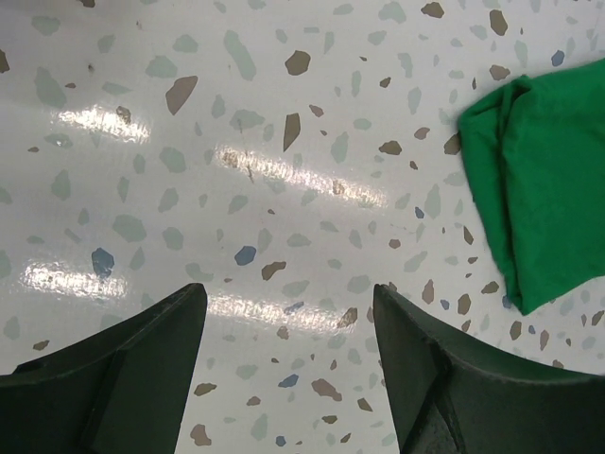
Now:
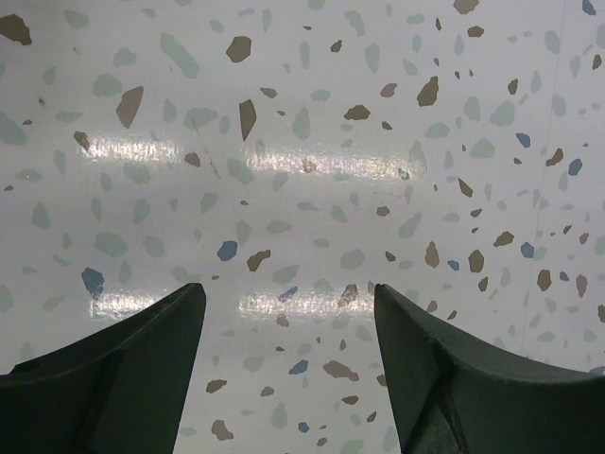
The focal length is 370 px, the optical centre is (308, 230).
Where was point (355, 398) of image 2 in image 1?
[334, 418]
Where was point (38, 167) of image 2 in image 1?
[71, 134]
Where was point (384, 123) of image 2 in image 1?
[412, 162]
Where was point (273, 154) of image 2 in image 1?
[308, 170]
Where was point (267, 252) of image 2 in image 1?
[283, 263]
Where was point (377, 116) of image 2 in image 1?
[407, 155]
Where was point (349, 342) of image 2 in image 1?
[339, 363]
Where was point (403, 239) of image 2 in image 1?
[406, 273]
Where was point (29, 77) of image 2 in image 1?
[84, 40]
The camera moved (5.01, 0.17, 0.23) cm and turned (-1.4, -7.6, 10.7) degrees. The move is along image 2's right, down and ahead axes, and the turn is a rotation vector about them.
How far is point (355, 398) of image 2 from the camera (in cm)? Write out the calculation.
Same point in image 1: (334, 418)
Lens distortion: small
Without the rotation = (334, 418) rotated by (1.4, 7.6, -10.7) degrees = (418, 398)
Disparity in x = 418 − 355 = 63 px
Pixels from centre = 418 − 308 = 110 px
Depth = (focal length × move right − pixels from centre × move ahead) / disparity = (370 × 5.01 − 110 × 0.23) / 63 = (1853.7 − 25.3) / 63 = 1828.4 / 63 = 29.0 cm
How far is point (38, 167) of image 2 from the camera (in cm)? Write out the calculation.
Same point in image 1: (71, 134)
Lens distortion: small
Without the rotation = (71, 134) rotated by (1.4, 7.6, -10.7) degrees = (121, 170)
Disparity in x = 121 − 38 = 83 px
Pixels from centre = 121 − 308 = -187 px
Depth = (focal length × move right − pixels from centre × move ahead) / disparity = (370 × 5.01 − (-187) × 0.23) / 83 = (1853.7 − (-43.01)) / 83 = 1896.71 / 83 = 22.9 cm
